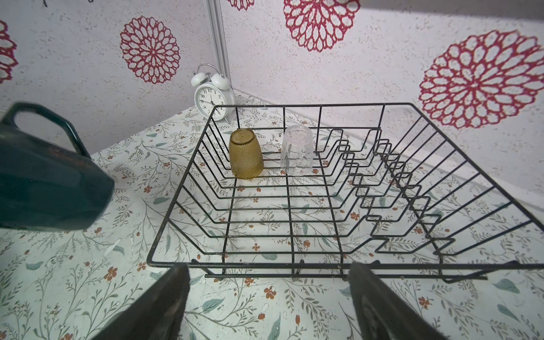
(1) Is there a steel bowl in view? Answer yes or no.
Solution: No
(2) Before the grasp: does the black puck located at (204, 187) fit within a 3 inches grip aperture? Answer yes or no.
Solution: I don't see any black puck in this image.
